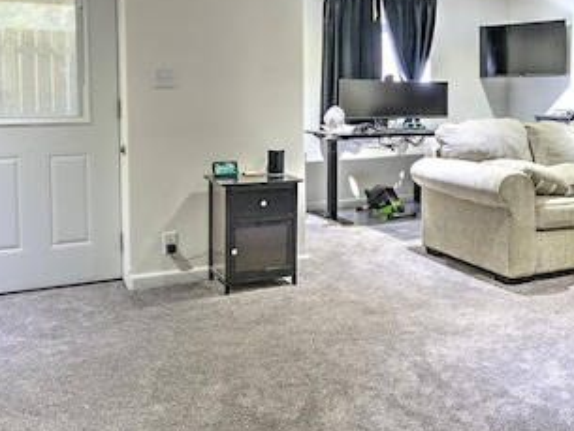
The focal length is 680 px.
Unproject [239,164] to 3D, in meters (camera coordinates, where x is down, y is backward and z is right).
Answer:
(-0.33, -4.27, -0.29)

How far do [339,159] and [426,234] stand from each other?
195 centimetres

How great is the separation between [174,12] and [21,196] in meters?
1.35

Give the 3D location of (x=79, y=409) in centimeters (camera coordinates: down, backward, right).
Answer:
(69, -267, -74)

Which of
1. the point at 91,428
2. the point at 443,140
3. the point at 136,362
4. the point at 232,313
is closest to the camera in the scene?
the point at 91,428

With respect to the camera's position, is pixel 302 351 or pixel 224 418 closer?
pixel 224 418

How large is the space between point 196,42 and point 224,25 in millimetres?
205

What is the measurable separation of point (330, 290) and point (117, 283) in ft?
4.20

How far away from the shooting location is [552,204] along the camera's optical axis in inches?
159

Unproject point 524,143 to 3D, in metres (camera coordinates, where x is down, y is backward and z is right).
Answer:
(-0.51, -4.66, 1.69)

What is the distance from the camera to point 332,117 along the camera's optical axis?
19.9ft

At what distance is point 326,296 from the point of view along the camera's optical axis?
391 cm

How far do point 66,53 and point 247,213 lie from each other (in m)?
1.40

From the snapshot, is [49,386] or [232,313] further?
[232,313]

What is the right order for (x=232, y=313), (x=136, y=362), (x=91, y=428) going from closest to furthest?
(x=91, y=428) < (x=136, y=362) < (x=232, y=313)

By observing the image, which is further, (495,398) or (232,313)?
(232,313)

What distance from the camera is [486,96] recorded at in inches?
290

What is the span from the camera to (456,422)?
2.45 m

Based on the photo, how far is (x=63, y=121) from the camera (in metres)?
4.01

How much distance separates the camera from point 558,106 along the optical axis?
680 cm

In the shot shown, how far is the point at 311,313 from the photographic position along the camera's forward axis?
143 inches

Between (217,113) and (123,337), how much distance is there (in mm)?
1459

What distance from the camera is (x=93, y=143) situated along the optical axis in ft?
13.4
